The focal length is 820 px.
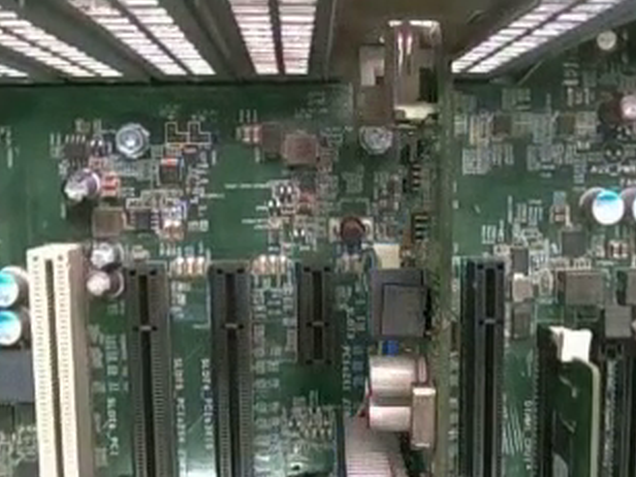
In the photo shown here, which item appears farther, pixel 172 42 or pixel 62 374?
pixel 62 374

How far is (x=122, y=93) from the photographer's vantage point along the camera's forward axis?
0.197 metres

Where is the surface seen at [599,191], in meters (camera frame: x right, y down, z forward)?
(0.069, -0.012, 0.198)

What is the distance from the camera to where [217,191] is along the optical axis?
7.83 inches

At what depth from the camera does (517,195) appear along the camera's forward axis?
0.658ft

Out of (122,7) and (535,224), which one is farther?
(535,224)

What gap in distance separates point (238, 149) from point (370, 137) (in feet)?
0.105

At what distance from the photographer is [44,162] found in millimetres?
197

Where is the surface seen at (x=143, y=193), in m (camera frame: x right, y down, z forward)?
(-0.042, -0.011, 0.198)

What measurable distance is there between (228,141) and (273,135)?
1.1 cm

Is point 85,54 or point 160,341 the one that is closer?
point 85,54

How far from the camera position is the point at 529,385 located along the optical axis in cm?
20.5

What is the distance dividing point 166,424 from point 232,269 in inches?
1.73

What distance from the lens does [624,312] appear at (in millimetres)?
185

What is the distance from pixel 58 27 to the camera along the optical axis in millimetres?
123

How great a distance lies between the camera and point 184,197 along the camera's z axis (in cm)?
19.9

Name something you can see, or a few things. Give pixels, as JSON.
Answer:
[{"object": "gpu", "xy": [395, 383]}]

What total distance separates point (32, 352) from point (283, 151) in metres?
0.077
